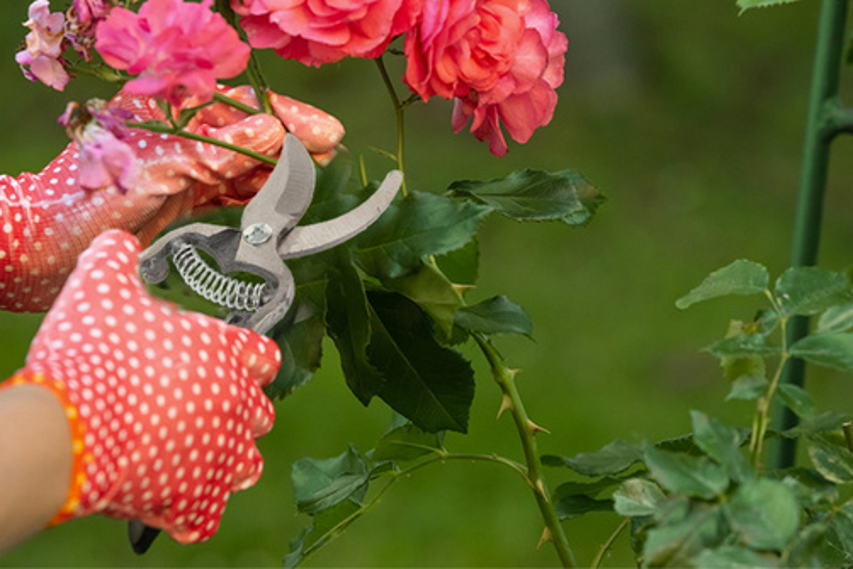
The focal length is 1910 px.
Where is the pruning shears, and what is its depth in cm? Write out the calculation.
Location: (257, 253)
Edge pixels: (128, 535), (315, 169)
Size in pixels = √((315 - 128)² + (535 - 169)²) = 411 px
Actual size ≈ 18.7 cm
Distance = focal length × actual size / size in pixels = 1910 × 18.7 / 411 = 86.9 cm
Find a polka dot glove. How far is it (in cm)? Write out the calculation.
Location: (152, 396)
Edge pixels: (80, 257), (216, 525)
Size in pixels = √((216 - 80)² + (525 - 257)²) = 301 px
Actual size ≈ 12.8 cm
Distance = focal length × actual size / size in pixels = 1910 × 12.8 / 301 = 81.2 cm
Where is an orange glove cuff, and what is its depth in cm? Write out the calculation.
Location: (72, 427)
Edge pixels: (36, 372), (77, 510)
Size in pixels = √((77 - 36)² + (510 - 372)²) = 144 px
Actual size ≈ 5.9 cm
Distance = focal length × actual size / size in pixels = 1910 × 5.9 / 144 = 78.3 cm
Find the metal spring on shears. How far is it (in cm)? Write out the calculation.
Location: (216, 282)
Edge pixels: (172, 257), (262, 304)
Size in pixels = √((262 - 172)² + (304 - 257)²) = 102 px
Actual size ≈ 4.7 cm
Distance = focal length × actual size / size in pixels = 1910 × 4.7 / 102 = 88.0 cm
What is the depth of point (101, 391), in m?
0.79
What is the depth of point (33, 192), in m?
1.03
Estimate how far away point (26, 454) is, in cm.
76.4
